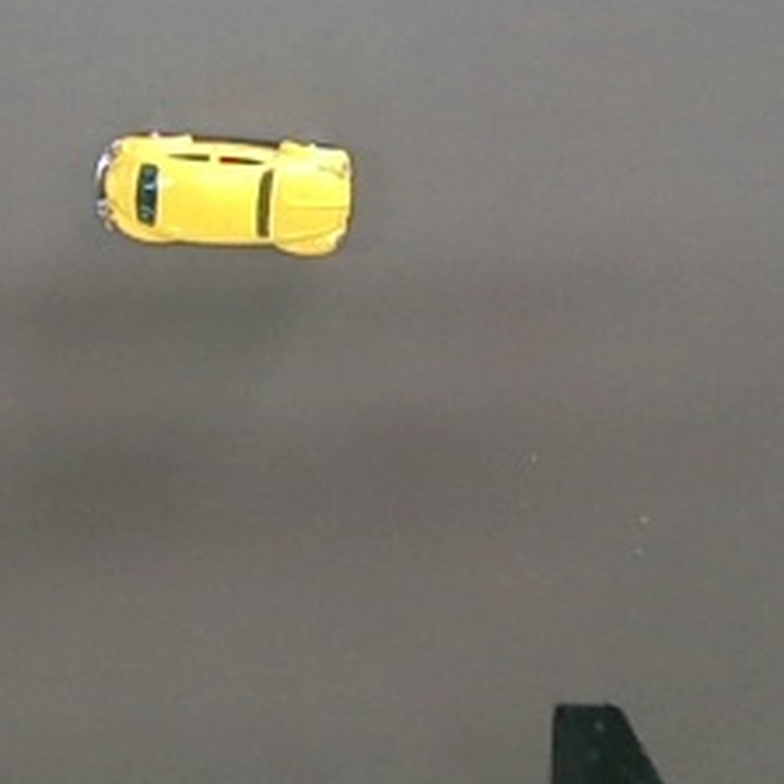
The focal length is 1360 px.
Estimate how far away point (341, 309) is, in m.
0.614
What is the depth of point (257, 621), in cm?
64.4
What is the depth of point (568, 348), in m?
0.616
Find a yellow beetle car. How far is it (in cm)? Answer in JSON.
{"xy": [173, 190], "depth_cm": 56.9}
